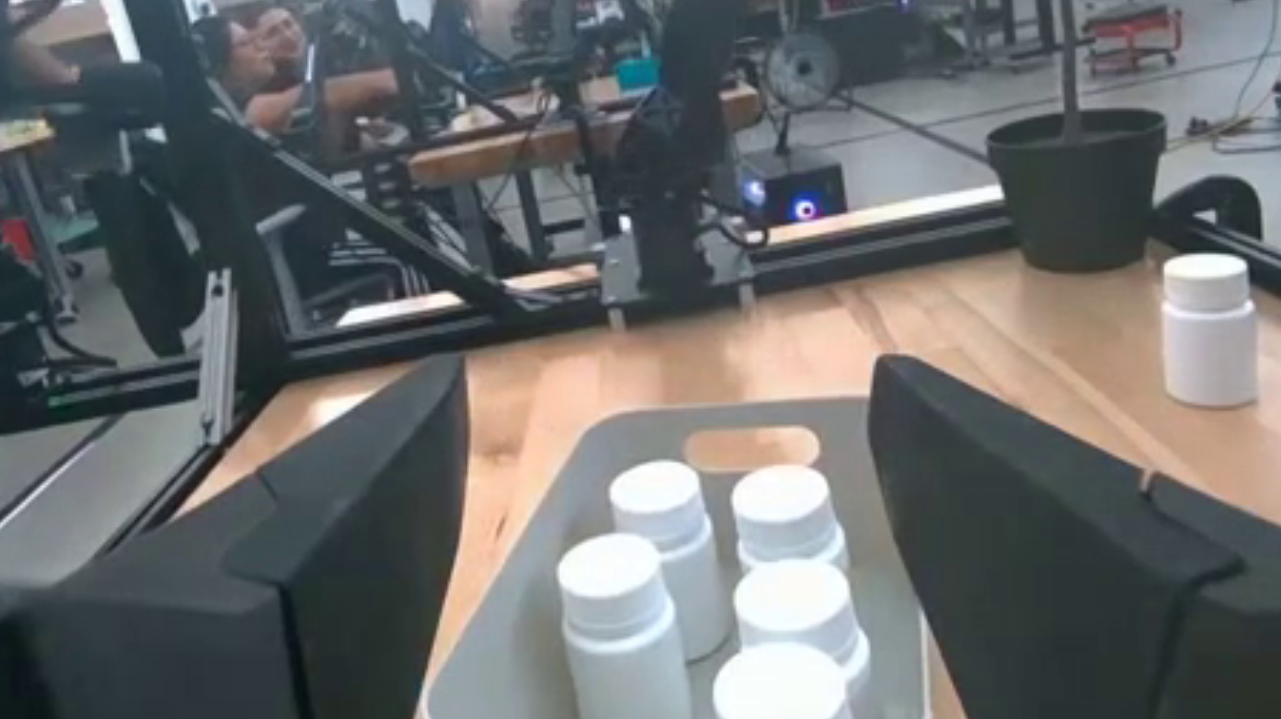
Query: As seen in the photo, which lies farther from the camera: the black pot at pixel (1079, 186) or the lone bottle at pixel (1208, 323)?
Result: The black pot.
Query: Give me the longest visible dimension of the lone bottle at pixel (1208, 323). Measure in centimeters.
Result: 7.7 cm.
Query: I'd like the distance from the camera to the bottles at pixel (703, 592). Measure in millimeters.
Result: 365 mm.
